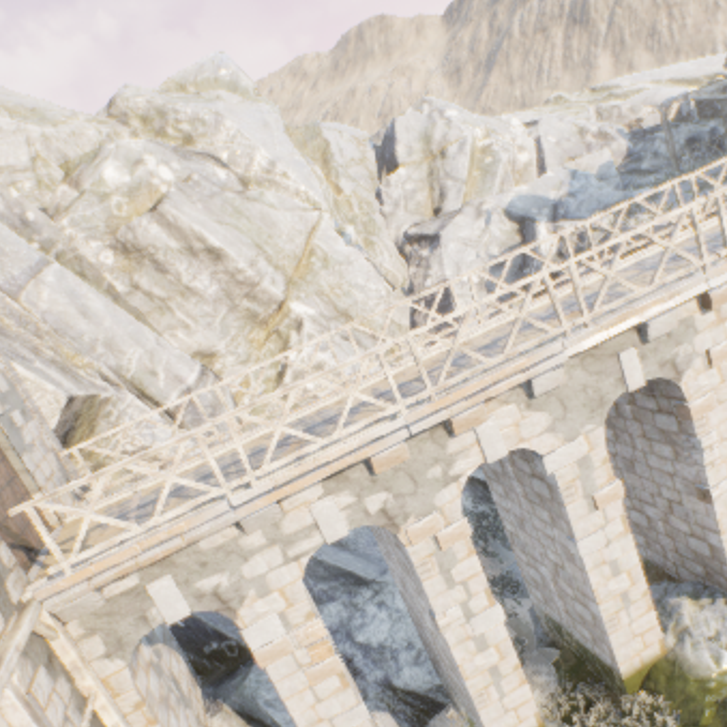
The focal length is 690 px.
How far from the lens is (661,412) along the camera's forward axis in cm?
1348

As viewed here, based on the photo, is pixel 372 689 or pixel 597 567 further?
pixel 372 689

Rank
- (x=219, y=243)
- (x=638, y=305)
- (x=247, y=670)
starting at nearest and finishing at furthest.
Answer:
(x=638, y=305) < (x=247, y=670) < (x=219, y=243)

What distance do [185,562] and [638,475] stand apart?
1030 centimetres

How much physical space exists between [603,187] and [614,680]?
2306cm

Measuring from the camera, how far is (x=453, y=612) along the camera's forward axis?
38.3ft

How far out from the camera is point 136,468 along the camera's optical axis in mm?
10056

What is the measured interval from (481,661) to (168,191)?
20.7m

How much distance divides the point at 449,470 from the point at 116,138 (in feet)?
78.0

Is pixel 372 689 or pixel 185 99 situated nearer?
pixel 372 689

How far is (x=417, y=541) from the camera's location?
1135 centimetres

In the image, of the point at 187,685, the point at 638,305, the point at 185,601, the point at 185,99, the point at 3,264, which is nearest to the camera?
the point at 185,601

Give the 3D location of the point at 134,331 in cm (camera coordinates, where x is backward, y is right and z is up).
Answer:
(-2270, -714, 79)

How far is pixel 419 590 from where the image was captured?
12270 millimetres

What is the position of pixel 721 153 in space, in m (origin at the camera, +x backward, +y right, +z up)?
(-29.96, 15.29, 8.66)

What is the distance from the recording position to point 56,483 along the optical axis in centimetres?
1443

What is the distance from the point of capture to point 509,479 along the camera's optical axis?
14.4 meters

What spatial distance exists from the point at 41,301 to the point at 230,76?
18550mm

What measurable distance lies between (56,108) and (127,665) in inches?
1058

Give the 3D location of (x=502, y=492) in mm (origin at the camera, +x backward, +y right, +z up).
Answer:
(-15187, 3203, -2989)

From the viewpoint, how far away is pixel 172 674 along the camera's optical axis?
12880 mm

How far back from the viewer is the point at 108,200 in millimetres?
26265

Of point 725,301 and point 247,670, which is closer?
point 725,301
